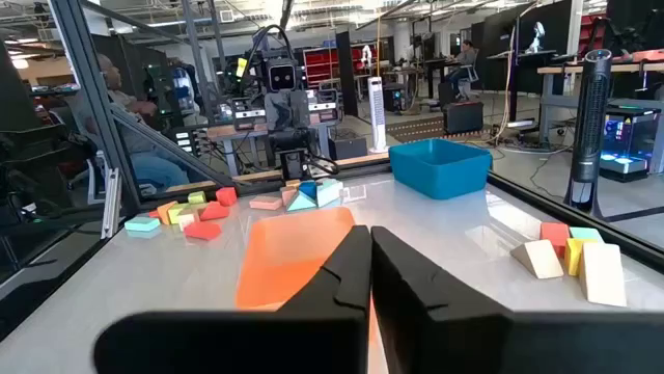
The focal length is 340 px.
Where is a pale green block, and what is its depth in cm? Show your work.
Pixel: (141, 223)
Edges: (125, 224), (159, 224)
Size in the image = 159 - 125 = 34 px
Actual size ~ 6.2 cm
Depth = focal length * actual size / size in the image = 340 * 6.2 / 34 = 62.0 cm
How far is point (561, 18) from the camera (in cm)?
322.1
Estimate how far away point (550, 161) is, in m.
3.158
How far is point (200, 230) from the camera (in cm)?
57.1
